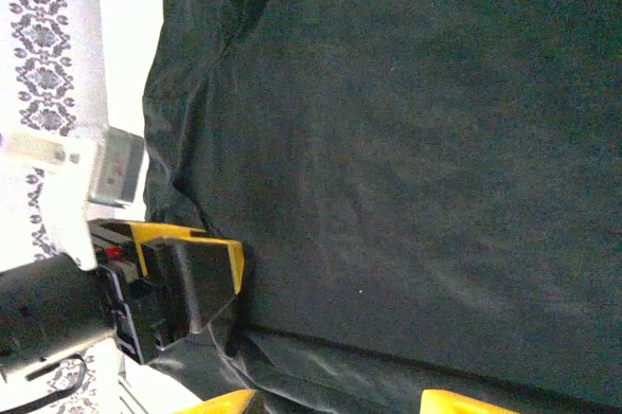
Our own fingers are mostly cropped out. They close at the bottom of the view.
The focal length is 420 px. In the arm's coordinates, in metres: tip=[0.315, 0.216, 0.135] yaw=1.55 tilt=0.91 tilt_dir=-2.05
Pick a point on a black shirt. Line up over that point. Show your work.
Black shirt: pixel (445, 154)
Going straight down, the gripper lands at: (555, 320)
Offset right in the image ≈ -0.055 m
Offset up in the image ≈ 0.073 m
Image right, in the arm's axes = (cos(yaw), sin(yaw)) = (cos(1.55), sin(1.55)) = (0.021, 1.000)
Image up, in the arm's axes = (-sin(yaw), cos(yaw)) = (-1.000, 0.021)
Move = offset right * image right + offset up * image up = -0.055 * (0.021, 1.000) + 0.073 * (-1.000, 0.021) = (-0.074, -0.053) m
New position = tip + move = (0.315, 0.216) + (-0.074, -0.053) = (0.241, 0.163) m
Length of the move = sqrt((-0.074)^2 + (-0.053)^2) = 0.091 m
Lined up to begin with (within 0.02 m)? 0.091 >= 0.02, so no
